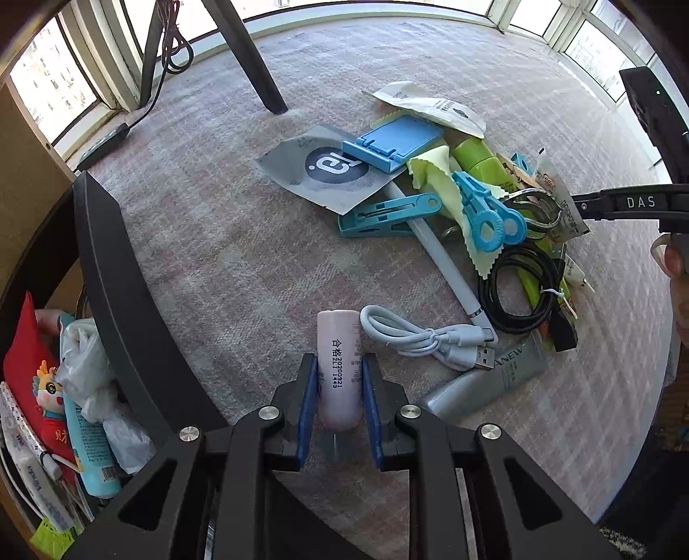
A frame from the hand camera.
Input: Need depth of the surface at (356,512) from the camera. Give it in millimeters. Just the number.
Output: 108
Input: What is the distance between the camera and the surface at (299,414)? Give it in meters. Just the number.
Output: 0.078
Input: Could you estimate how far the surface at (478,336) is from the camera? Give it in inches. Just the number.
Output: 4.8
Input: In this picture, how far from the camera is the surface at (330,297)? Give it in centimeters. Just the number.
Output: 13.6
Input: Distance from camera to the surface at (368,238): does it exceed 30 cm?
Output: no
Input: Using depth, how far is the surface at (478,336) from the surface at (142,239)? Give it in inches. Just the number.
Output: 8.2
